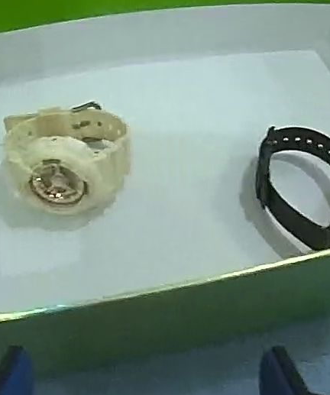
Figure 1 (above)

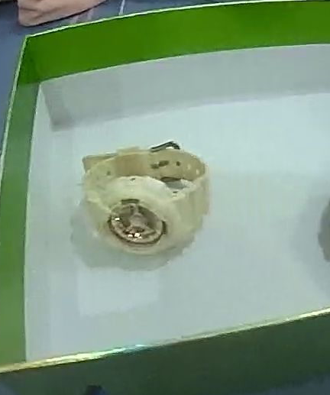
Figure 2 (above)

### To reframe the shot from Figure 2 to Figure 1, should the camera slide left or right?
right

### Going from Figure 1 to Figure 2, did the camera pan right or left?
left

